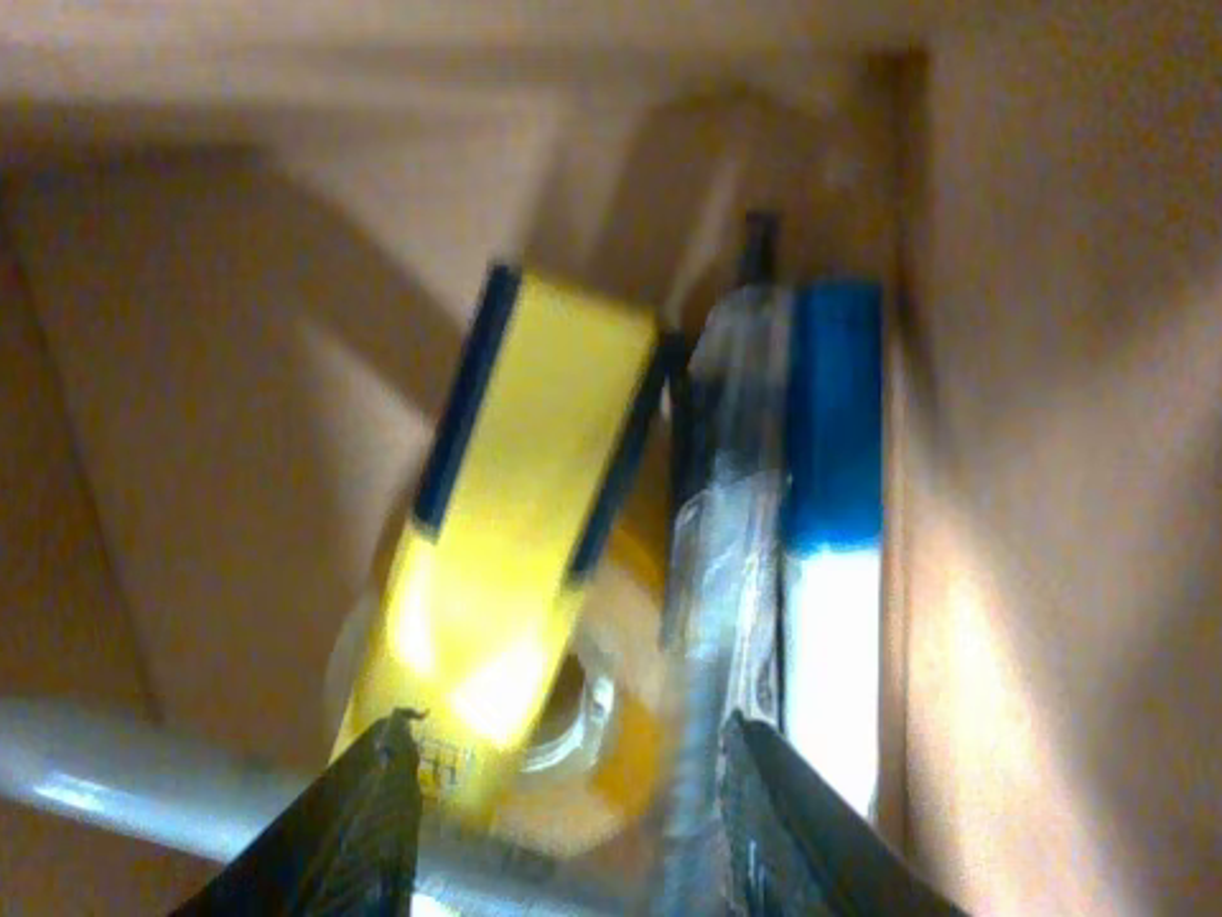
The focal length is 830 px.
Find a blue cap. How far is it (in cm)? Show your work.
Location: (833, 383)
Endpoints: (832, 281), (832, 546)
Span in pixels = 546 - 281 = 265 px
Real span ≈ 3.7 cm
Depth = focal length * real span / span in pixels = 830 * 3.7 / 265 = 11.6 cm
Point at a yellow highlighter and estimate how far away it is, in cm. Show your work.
Location: (558, 385)
Endpoints: (409, 515), (585, 575)
Span in pixels = sqrt((585 - 409)^2 + (575 - 515)^2) = 186 px
Real span ≈ 2.2 cm
Depth = focal length * real span / span in pixels = 830 * 2.2 / 186 = 9.8 cm
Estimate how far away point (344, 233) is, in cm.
11.9
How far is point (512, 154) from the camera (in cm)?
11.6
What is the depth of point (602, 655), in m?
0.122
